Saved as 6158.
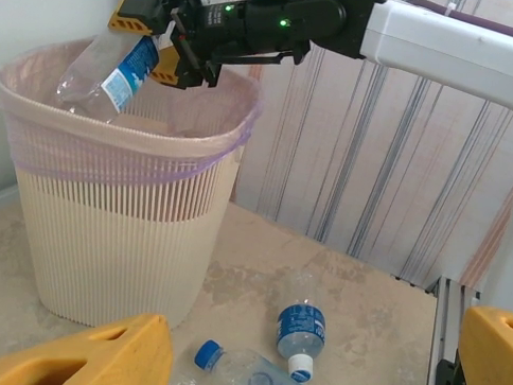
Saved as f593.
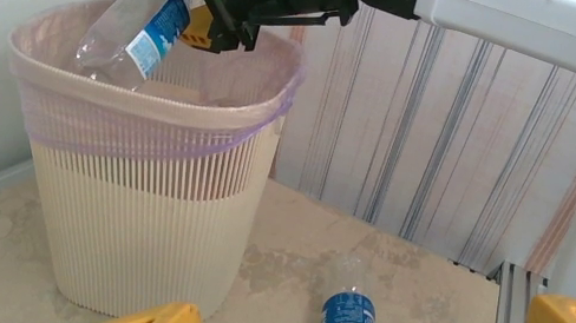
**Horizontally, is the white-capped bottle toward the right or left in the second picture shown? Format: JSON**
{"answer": "left"}

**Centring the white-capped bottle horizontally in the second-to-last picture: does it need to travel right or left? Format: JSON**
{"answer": "right"}

